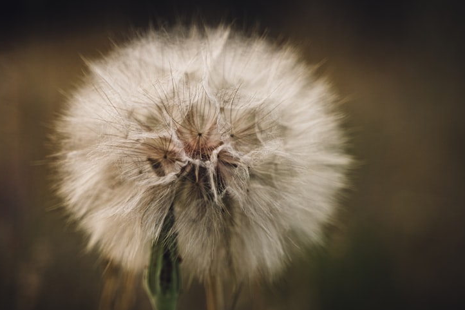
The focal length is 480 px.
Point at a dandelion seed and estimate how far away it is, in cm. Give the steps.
Position in the image: (202, 153)
Endpoints: (60, 143), (349, 161)
Apparent span = sqrt((349 - 60)**2 + (161 - 143)**2) = 290 px
Real span ~ 5.5 cm
Depth = focal length * real span / apparent span = 480 * 5.5 / 290 = 9.1 cm
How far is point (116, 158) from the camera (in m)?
0.089
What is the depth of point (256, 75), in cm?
9.9
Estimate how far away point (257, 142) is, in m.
0.091
